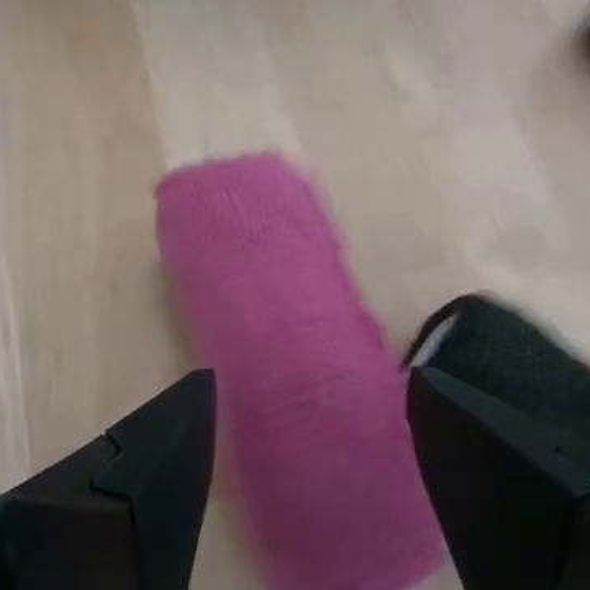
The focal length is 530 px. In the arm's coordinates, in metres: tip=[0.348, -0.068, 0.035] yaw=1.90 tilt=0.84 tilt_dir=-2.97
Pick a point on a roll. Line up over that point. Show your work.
Roll: pixel (274, 328)
Going straight down, the gripper lands at: (301, 399)
Gap right in the image ~ -0.006 m
Gap up in the image ~ 0.017 m
Image right, in the arm's axes = (cos(yaw), sin(yaw)) = (cos(1.90), sin(1.90)) = (-0.323, 0.946)
Image up, in the arm's axes = (-sin(yaw), cos(yaw)) = (-0.946, -0.323)
Move = gap right * image right + gap up * image up = -0.006 * (-0.323, 0.946) + 0.017 * (-0.946, -0.323) = (-0.014, -0.011) m
New position = tip + move = (0.348, -0.068) + (-0.014, -0.011) = (0.334, -0.079) m
Distance to move = sqrt((-0.014)**2 + (-0.011)**2) = 0.018 m
Lined up before the move (within 0.02 m)? 0.018 < 0.02, so yes
